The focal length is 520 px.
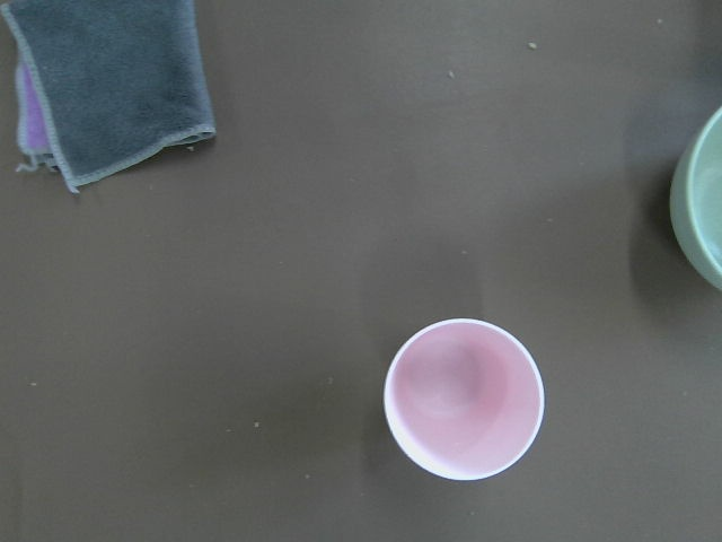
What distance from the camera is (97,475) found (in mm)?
339

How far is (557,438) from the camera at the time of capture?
33.0 cm

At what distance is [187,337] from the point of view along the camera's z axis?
343 mm

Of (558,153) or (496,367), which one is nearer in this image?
(496,367)

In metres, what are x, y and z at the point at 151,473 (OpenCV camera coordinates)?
(-0.136, 0.132, 0.337)

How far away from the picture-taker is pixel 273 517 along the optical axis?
1.091 feet

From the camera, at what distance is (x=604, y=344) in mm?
332

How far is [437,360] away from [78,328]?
0.779 feet

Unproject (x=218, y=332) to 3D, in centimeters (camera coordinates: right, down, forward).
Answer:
(-9.4, 4.1, 34.2)

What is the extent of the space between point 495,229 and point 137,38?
271mm

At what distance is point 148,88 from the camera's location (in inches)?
13.59

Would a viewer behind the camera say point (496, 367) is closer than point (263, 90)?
Yes

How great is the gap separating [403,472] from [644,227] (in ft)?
0.725

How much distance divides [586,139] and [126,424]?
35.3 centimetres

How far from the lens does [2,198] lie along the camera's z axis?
13.93 inches

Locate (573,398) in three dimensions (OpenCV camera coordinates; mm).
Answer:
(134, 82, 331)

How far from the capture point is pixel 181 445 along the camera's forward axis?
338mm

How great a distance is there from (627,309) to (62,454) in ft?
1.240

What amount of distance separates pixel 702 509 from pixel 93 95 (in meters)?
0.473

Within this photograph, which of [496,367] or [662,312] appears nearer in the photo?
[496,367]

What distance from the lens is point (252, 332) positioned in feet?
1.120
